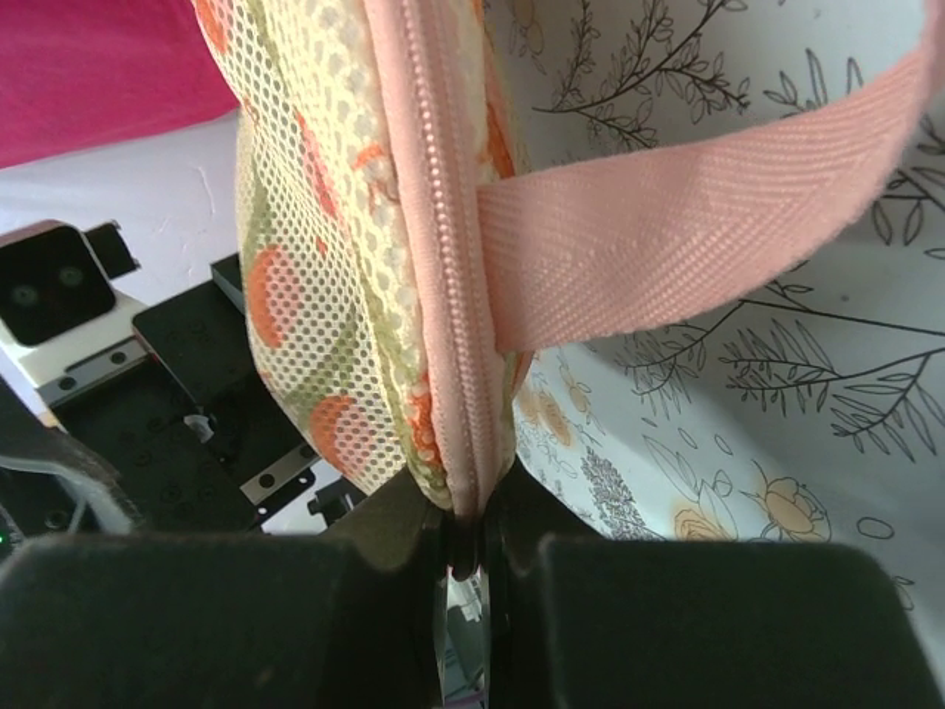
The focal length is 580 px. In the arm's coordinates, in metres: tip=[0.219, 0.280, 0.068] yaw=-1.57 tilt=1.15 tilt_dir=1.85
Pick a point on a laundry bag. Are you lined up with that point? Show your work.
Laundry bag: at (601, 188)
Going straight down, the gripper lands at: (646, 355)
Error right in the picture ≈ -0.001 m
Error up in the picture ≈ 0.080 m
Picture right, in the arm's axes = (cos(yaw), sin(yaw)) = (cos(-1.57), sin(-1.57)) = (0.001, -1.000)
Picture up, in the arm's axes = (-sin(yaw), cos(yaw)) = (1.000, 0.001)
Move = error right · picture right + error up · picture up = -0.001 · (0.001, -1.000) + 0.080 · (1.000, 0.001) = (0.080, 0.001) m
Target = tip + move = (0.219, 0.280) + (0.080, 0.001) = (0.299, 0.281) m
Distance to move = √(0.080² + 0.001²) = 0.080 m
Lined up (within 0.02 m)? 0.080 ≥ 0.02, so no
